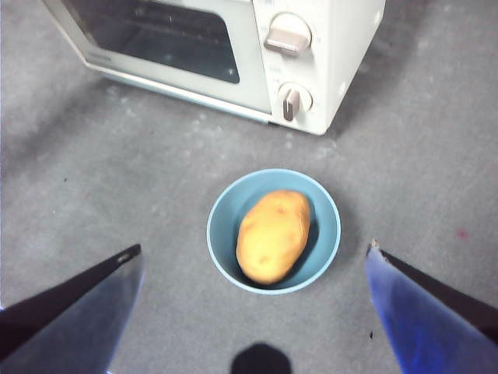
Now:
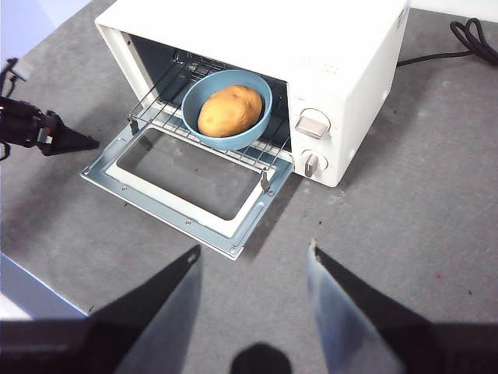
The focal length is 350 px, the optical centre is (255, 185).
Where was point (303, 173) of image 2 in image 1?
[281, 117]
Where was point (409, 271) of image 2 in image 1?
[424, 231]
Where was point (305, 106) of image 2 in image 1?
[275, 10]
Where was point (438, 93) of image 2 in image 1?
[440, 19]
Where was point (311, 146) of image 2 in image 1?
[289, 77]
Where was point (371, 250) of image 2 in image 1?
[374, 209]
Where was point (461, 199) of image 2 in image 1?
[480, 138]
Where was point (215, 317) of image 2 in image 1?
[181, 309]
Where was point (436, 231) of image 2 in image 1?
[453, 179]
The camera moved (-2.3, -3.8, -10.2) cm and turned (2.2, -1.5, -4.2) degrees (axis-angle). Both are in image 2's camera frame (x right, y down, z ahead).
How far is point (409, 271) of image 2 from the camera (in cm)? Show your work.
Match in image 1: (424, 231)
Lens distortion: small
Corrected for the turn = (424, 231) rotated by (-2.2, 1.5, 4.2) degrees = (432, 258)
Parallax in x = 432 - 409 = 23 px
Pixels from centre = 432 - 255 = 177 px
Depth = (focal length · move right - pixels from centre · move ahead) / parallax = (350 · (-2.3) - 177 · (-10.2)) / 23 = (-805 - (-1805.4)) / 23 = 1000.4 / 23 = 43.5 cm
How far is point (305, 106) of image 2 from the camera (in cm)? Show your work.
Match in image 1: (275, 10)
Lens distortion: small
Corrected for the turn = (275, 10) rotated by (-2.2, 1.5, 4.2) degrees = (296, 28)
Parallax in y = 28 - 106 = -78 px
Pixels from centre = 28 - 185 = -157 px
Depth = (focal length · move down - pixels from centre · move ahead) / parallax = (350 · (-3.8) - (-157) · (-10.2)) / (-78) = (-1330 - 1601.4) / (-78) = -2931.4 / (-78) = 37.6 cm
